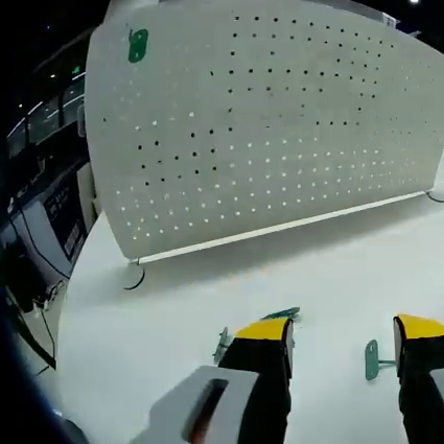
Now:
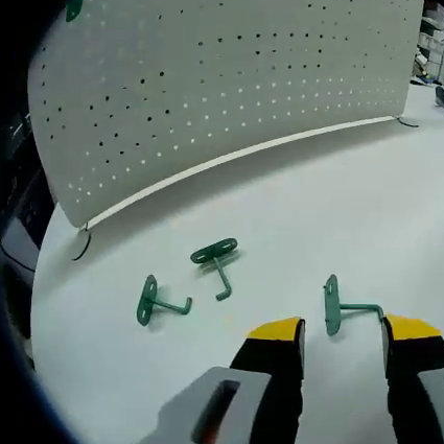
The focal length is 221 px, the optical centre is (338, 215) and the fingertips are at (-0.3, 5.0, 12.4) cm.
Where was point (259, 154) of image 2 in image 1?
[303, 229]
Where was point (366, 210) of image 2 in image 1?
[398, 288]
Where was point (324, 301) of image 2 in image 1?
[365, 357]
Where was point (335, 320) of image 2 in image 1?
[373, 370]
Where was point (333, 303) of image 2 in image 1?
[373, 359]
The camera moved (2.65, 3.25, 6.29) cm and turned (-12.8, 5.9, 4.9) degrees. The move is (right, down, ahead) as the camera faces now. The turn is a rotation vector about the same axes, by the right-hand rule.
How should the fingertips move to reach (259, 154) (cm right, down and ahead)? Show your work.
Same point in image 1: (303, 229)
Lens distortion: too large to triangulate
Estimated depth ≈ 30.8 cm
Right of the camera ≈ -11.9 cm
Down from the camera ≈ -9.2 cm
Offset = (right, down, depth) − fingertips = (-11.9, -9.2, 30.8) − (-0.3, 5.0, 12.4) = (-11.6, -14.2, 18.4) cm
Between the fingers? no
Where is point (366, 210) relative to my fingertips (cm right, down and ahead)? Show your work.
Same point in image 1: (398, 288)
Lens distortion: too large to triangulate
Estimated depth ≈ 23.6 cm
Right of the camera = (x − centre x) × depth / focal length = (366 − 338) × 23.6 / 221 = 3.0 cm
Down from the camera = (y − centre y) × depth / focal length = (210 − 215) × 23.6 / 221 = -0.5 cm
Offset = (right, down, depth) − fingertips = (3.0, -0.5, 23.6) − (-0.3, 5.0, 12.4) = (3.3, -5.5, 11.2) cm
Between the fingers? no
